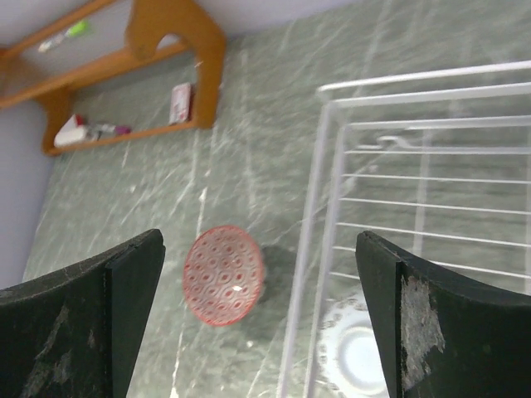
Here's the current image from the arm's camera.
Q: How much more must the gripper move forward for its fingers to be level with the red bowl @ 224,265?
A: 10.9 centimeters
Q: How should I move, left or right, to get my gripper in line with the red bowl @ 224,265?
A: Left
